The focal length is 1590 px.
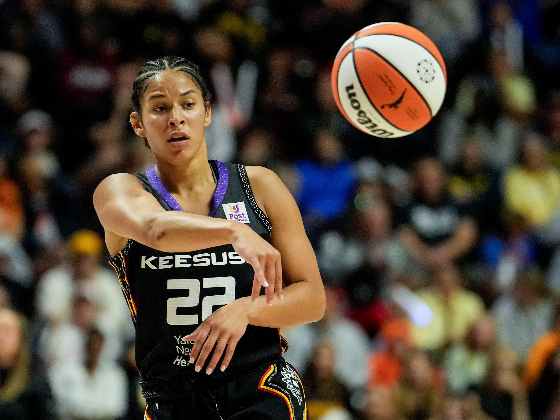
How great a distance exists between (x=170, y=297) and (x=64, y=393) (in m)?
8.70

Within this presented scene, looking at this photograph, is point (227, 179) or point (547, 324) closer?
point (227, 179)

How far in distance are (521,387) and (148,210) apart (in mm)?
11249

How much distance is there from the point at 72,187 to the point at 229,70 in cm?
409

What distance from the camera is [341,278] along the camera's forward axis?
62.3 feet

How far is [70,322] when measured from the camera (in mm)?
16495

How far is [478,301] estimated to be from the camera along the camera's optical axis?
756 inches

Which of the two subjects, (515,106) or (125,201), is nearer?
(125,201)

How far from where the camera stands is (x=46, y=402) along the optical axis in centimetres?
1475

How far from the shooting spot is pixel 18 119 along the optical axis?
19.6 meters

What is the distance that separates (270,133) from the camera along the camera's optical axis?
21595 mm

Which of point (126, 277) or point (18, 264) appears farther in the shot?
point (18, 264)

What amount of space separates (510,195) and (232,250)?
1485 cm

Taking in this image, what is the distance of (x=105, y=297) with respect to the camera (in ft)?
56.6

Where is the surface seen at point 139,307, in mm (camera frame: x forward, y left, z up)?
(7148, 633, -442)

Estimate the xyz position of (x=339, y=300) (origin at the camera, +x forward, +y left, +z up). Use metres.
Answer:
(18.65, -0.70, -1.06)

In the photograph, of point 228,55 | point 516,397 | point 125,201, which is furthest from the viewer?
point 228,55

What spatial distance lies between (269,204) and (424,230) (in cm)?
1276

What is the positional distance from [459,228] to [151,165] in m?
4.31

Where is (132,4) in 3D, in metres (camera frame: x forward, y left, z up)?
(21.96, 2.04, 2.85)

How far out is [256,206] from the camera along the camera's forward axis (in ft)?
24.5

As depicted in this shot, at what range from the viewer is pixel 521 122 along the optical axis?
23.2 metres

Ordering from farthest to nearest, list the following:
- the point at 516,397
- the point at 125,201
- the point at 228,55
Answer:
the point at 228,55
the point at 516,397
the point at 125,201
